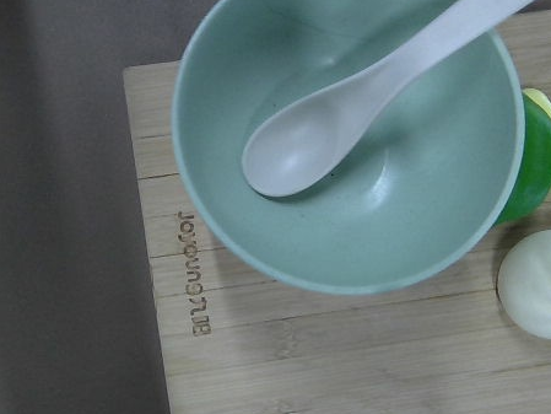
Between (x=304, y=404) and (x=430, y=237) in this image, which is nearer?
(x=430, y=237)

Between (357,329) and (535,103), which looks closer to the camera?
(535,103)

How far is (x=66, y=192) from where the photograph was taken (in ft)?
1.067

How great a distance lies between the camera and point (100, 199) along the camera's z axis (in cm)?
32.6

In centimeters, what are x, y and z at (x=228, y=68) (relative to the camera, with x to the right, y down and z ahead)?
(-2.0, -5.9, 24.3)

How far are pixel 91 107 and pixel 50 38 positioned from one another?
4.7 centimetres

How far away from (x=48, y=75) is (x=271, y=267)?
0.656 ft

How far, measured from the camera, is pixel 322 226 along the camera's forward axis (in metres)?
0.261

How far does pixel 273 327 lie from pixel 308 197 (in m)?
0.092

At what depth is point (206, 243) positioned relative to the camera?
1.048ft

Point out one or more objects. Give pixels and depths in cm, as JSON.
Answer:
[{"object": "green bowl", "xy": [228, 78], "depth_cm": 24.6}, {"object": "pale spoon", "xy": [376, 82], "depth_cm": 23.9}, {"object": "bamboo board", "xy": [266, 386], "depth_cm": 32.1}]

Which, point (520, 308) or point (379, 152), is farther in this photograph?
point (520, 308)

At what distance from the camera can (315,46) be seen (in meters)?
0.268

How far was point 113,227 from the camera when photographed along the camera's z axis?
326mm

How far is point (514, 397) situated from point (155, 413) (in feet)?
0.681

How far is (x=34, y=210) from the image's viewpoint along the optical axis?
324 millimetres

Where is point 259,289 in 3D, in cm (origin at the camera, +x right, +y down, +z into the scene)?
(-0.9, 4.7, 32.1)

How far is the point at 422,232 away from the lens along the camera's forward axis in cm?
24.1
